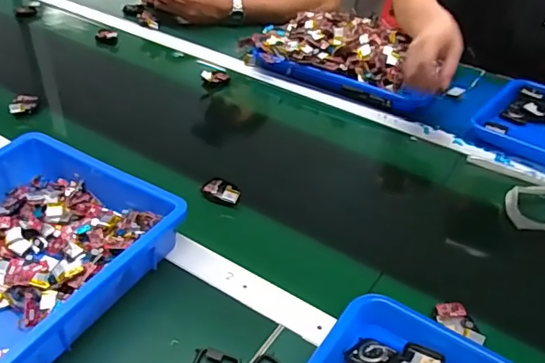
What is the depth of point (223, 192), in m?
0.631
